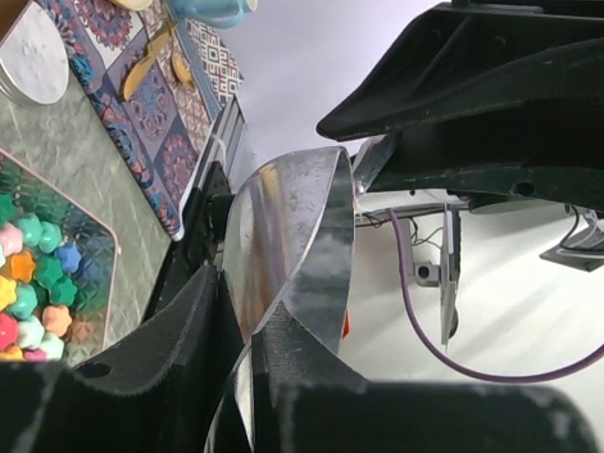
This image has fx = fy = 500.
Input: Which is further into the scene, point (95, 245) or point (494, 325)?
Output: Point (494, 325)
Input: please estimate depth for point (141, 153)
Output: About 52.5cm
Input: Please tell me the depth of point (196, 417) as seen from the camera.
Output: About 9.6cm
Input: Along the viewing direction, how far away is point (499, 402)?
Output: About 3.4cm
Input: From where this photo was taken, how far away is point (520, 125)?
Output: About 21.8cm
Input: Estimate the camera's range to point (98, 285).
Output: About 37.9cm
